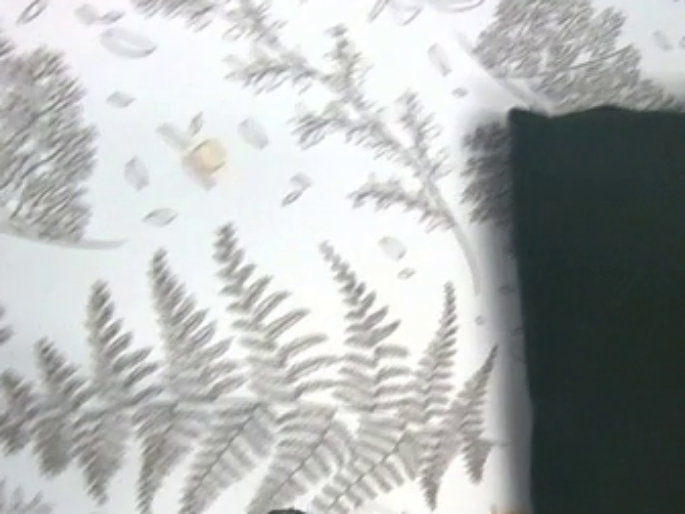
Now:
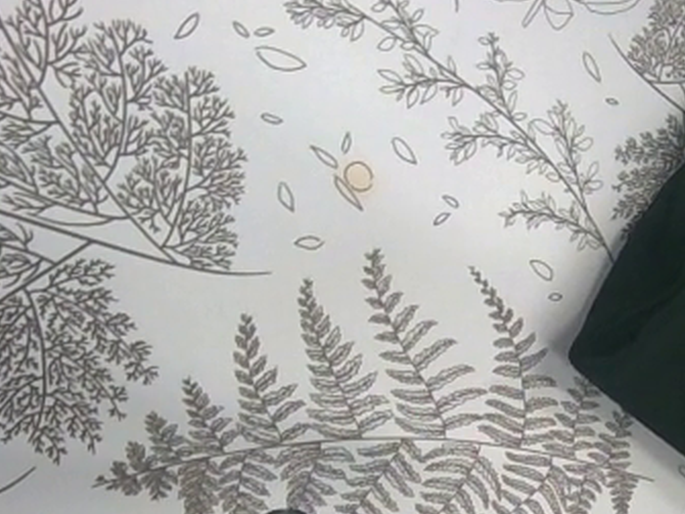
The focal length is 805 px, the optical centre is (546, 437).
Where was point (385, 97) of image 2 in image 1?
[233, 82]
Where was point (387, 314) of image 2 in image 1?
[240, 285]
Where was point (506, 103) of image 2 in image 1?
[354, 91]
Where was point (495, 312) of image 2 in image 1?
[347, 286]
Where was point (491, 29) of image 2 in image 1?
[339, 21]
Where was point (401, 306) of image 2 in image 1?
[255, 277]
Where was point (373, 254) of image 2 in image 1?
[225, 229]
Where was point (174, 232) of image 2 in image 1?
[24, 203]
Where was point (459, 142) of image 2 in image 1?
[307, 127]
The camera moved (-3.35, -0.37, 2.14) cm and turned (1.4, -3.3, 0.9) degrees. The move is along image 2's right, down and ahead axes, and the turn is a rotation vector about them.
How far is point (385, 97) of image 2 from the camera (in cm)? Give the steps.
Same point in image 1: (233, 82)
Lens distortion: small
With the camera's turn undone = (233, 82) rotated by (-1.4, 3.3, -0.9) degrees = (283, 117)
Disparity in x = 283 − 385 = -102 px
Pixels from centre = 283 − 546 = -263 px
Depth = (focal length × move right − pixels from centre × move ahead) / disparity = (805 × (-3.35) − (-263) × 2.14) / (-102) = (-2696.75 − (-562.82)) / (-102) = -2133.93 / (-102) = 20.9 cm
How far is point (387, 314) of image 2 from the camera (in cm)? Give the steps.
Same point in image 1: (240, 285)
Lens distortion: small
With the camera's turn undone = (240, 285) rotated by (-1.4, 3.3, -0.9) degrees = (291, 312)
Disparity in x = 291 − 387 = -96 px
Pixels from centre = 291 − 546 = -255 px
Depth = (focal length × move right − pixels from centre × move ahead) / disparity = (805 × (-3.35) − (-255) × 2.14) / (-96) = (-2696.75 − (-545.7)) / (-96) = -2151.05 / (-96) = 22.4 cm
